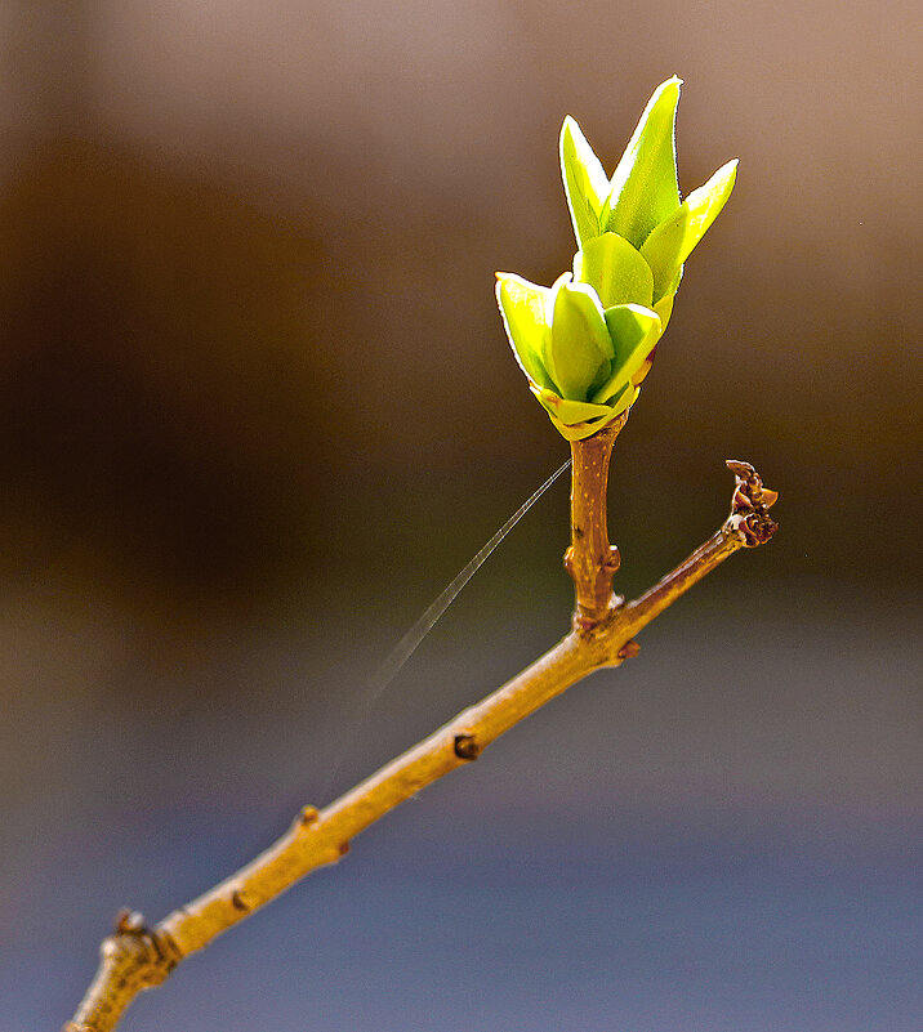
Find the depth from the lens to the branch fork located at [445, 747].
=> Approx. 129 millimeters
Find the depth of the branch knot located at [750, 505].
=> Approx. 126 millimeters
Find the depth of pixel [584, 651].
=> Approx. 127 millimeters
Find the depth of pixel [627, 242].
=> Approx. 117 millimeters
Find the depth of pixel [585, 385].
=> Approx. 117 millimeters
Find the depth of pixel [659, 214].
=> Approx. 118 millimeters
